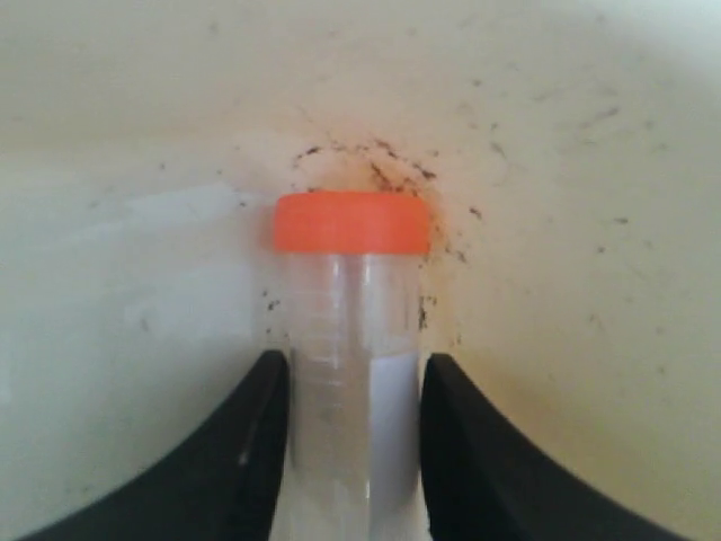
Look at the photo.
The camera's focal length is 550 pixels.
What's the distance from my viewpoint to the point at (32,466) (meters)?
0.103 meters
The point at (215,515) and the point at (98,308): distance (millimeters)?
60 millimeters
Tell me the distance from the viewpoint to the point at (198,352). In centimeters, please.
11.4 centimeters
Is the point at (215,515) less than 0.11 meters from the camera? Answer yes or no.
Yes
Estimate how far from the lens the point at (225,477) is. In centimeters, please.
7.2 centimeters
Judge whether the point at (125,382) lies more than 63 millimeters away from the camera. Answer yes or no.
Yes
